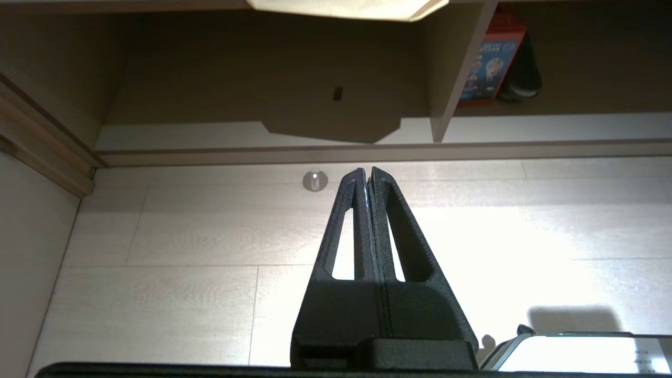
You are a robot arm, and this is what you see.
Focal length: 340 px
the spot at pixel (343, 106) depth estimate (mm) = 816
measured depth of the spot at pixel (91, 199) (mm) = 809
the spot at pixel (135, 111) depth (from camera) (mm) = 827
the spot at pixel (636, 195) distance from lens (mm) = 772
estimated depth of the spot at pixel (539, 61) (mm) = 856
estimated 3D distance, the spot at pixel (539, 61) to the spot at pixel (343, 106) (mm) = 512
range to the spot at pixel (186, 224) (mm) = 773
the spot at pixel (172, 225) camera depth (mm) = 774
